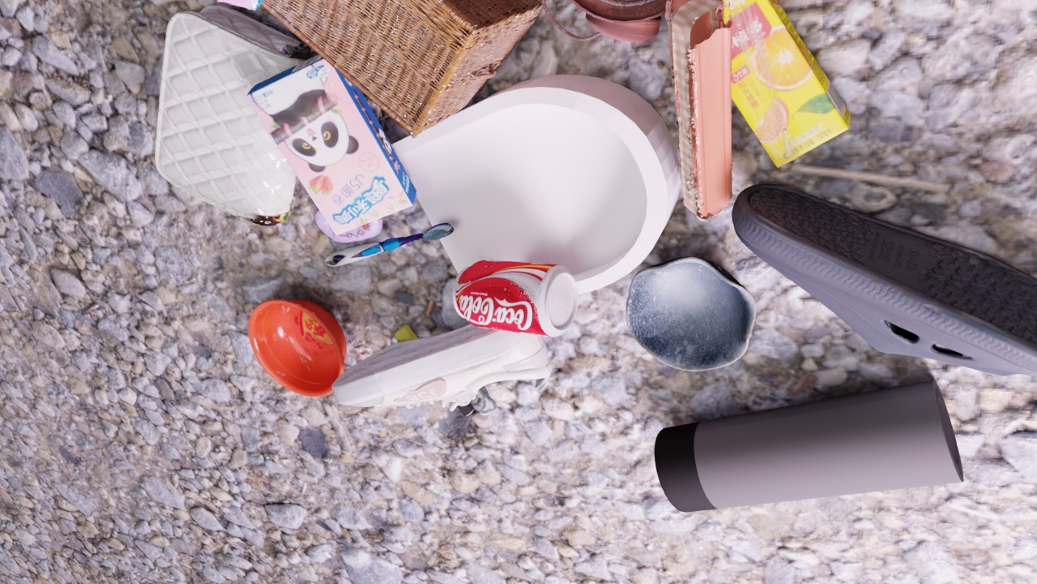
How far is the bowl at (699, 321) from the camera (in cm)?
64.7
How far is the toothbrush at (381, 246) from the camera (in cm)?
76.8
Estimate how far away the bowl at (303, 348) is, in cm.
87.0
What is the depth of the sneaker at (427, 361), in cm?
76.9
